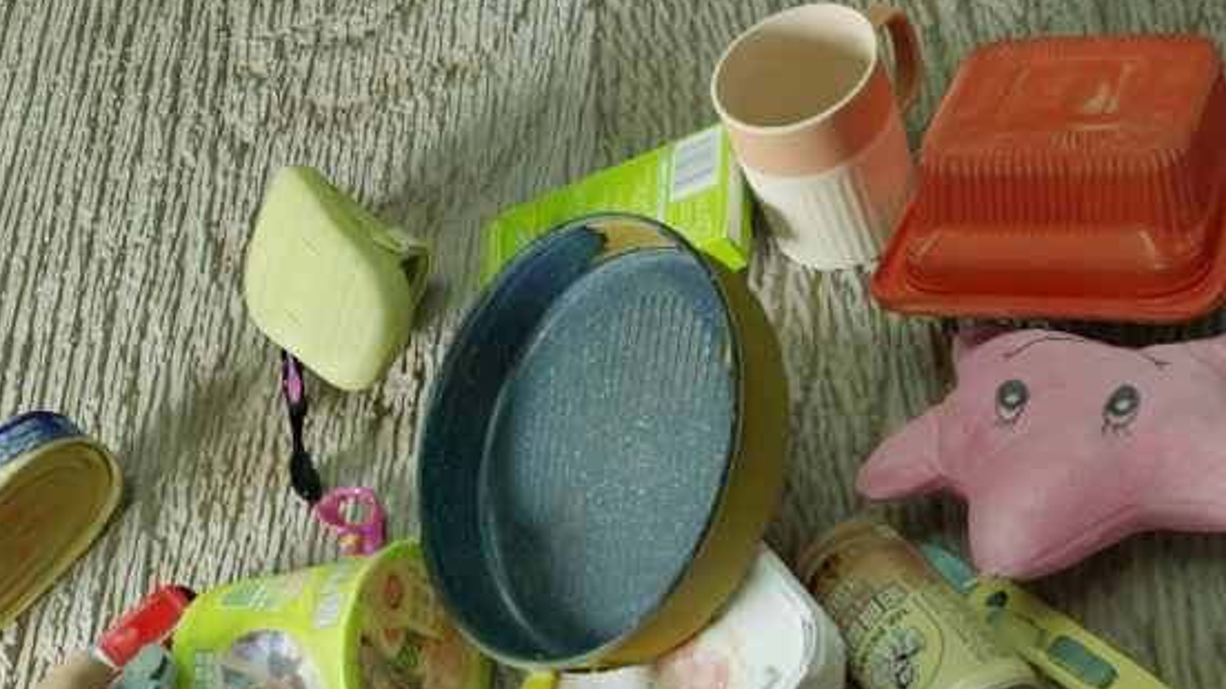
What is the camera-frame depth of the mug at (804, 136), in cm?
101.7
